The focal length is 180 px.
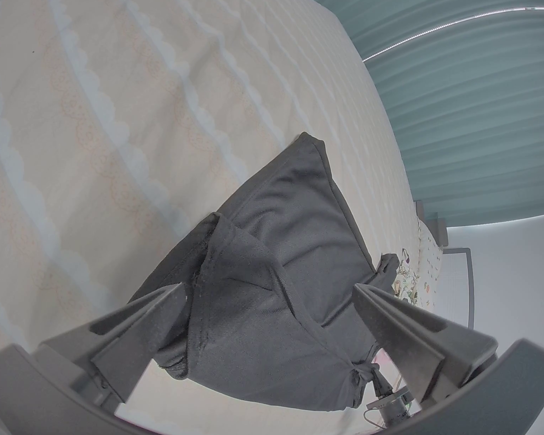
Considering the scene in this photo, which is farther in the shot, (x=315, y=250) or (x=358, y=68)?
(x=358, y=68)

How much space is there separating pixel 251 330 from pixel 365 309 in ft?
0.385

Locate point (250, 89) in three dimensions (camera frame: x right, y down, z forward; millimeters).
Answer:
(-26, -153, 189)

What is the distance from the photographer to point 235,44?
0.577 feet

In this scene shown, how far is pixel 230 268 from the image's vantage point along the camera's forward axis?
6.09 inches

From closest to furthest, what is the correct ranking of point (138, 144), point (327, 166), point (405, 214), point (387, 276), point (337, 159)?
point (138, 144) < point (327, 166) < point (337, 159) < point (387, 276) < point (405, 214)

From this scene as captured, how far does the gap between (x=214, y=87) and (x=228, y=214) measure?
132 mm

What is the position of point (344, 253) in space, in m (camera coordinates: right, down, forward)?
(0.119, 0.061, 0.293)

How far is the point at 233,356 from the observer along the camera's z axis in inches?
5.70

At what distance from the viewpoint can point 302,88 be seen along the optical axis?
0.269 m

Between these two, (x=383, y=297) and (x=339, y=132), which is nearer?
(x=383, y=297)

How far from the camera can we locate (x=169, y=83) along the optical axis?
0.123 metres

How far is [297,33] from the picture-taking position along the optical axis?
29.9cm

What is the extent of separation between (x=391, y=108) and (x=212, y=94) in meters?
1.560

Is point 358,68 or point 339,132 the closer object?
point 339,132

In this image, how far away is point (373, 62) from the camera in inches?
37.47

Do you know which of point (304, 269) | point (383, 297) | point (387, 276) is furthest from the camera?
point (387, 276)

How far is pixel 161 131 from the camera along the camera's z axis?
123 millimetres

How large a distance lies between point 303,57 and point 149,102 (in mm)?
339

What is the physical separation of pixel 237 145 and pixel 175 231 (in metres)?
0.103

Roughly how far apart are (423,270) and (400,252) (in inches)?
22.48

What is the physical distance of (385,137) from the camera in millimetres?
714

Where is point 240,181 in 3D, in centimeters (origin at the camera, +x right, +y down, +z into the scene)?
(-3.1, -3.5, 17.6)
